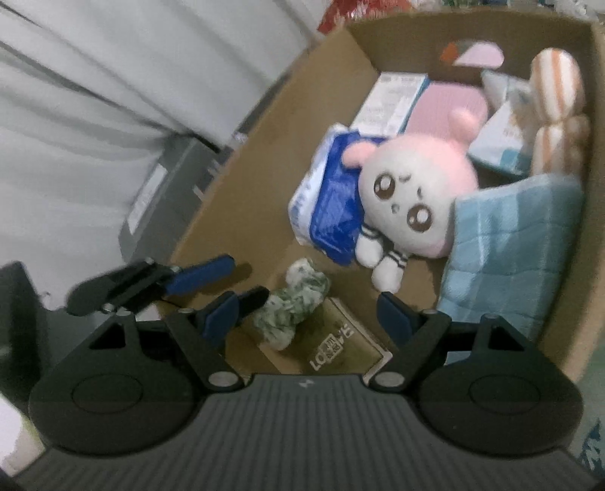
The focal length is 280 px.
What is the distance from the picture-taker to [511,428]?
0.04 meters

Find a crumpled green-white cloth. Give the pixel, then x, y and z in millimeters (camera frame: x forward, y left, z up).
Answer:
[293, 308], at (259, 14, -60)

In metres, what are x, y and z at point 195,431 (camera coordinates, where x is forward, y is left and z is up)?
(0.042, 0.021, -0.036)

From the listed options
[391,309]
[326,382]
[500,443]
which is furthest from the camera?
[391,309]

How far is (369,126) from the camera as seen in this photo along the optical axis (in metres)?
0.30

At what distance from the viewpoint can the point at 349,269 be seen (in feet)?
0.91

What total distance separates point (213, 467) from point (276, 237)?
291 mm

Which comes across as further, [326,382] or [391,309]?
[391,309]

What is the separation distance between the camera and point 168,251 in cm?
102.0

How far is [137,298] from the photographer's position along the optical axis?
181 millimetres

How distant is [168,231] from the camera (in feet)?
3.31

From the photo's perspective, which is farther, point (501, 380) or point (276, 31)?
point (276, 31)

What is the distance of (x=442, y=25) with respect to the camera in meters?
0.19

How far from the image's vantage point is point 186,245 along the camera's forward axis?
0.834 feet

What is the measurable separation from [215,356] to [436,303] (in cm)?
20.3

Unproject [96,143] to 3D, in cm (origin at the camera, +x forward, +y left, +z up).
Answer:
(81.3, 80.9, 38.2)

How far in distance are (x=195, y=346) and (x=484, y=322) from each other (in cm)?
9.0

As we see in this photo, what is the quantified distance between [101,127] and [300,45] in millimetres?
981
